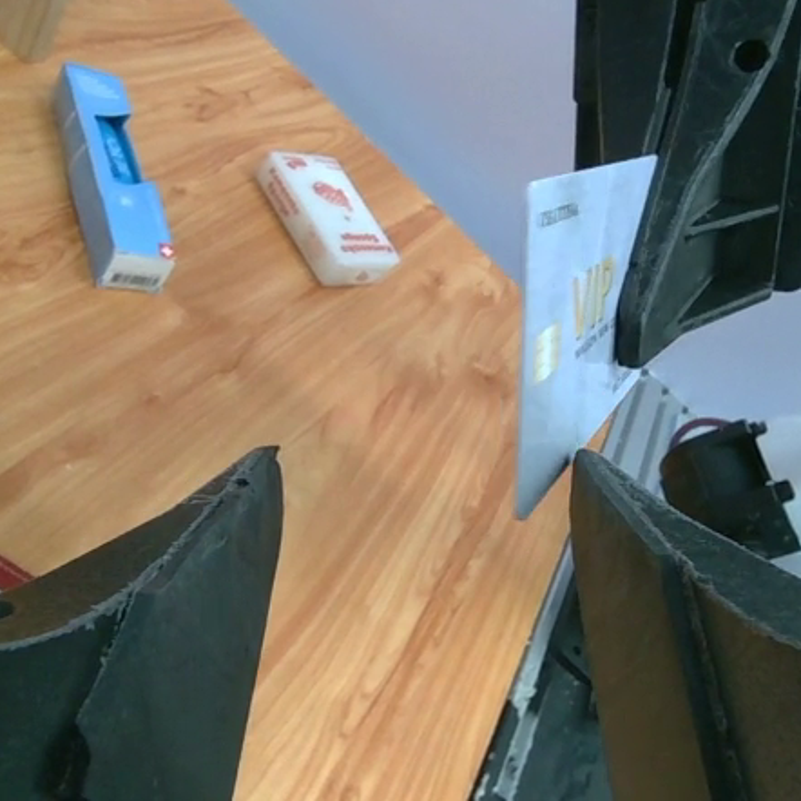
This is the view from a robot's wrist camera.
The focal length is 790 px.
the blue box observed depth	17 inches
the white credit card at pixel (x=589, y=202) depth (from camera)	5 inches
